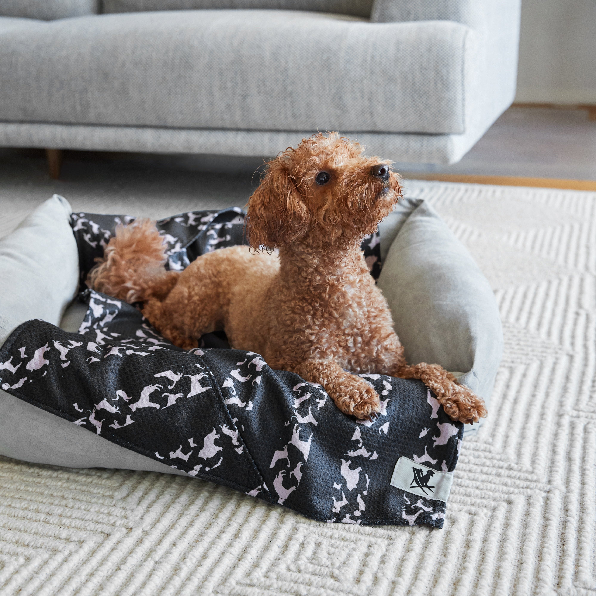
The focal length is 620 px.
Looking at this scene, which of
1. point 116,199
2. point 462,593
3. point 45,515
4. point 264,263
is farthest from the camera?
point 116,199

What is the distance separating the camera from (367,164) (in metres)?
0.99

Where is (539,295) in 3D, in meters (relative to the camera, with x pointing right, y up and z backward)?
(0.64, 0.01, -1.65)

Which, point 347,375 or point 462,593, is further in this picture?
point 347,375

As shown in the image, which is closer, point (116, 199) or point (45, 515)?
point (45, 515)

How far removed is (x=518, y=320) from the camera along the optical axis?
1.53 metres

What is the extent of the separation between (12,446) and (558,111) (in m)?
3.55

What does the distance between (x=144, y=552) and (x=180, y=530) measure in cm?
6

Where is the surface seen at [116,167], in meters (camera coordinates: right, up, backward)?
(-0.84, 0.60, -2.85)

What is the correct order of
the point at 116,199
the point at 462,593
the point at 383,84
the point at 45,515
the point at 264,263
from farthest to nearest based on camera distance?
the point at 116,199 > the point at 383,84 > the point at 264,263 > the point at 45,515 > the point at 462,593

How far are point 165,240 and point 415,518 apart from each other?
98 cm

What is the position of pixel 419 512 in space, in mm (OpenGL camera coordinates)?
(184, -326, -944)

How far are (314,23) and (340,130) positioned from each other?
0.39 m

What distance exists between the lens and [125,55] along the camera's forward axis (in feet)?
7.06

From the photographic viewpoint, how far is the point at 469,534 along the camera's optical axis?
92cm

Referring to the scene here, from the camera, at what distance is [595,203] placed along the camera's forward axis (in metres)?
2.26

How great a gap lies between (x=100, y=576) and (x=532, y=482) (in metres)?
0.68

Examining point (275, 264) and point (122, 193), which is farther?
point (122, 193)

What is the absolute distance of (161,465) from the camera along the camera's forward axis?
3.31 feet

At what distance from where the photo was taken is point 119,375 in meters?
1.02

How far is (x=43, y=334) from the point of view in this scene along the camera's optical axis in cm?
107

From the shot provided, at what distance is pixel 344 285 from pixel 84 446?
1.68 feet

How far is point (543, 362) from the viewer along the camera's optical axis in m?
1.35
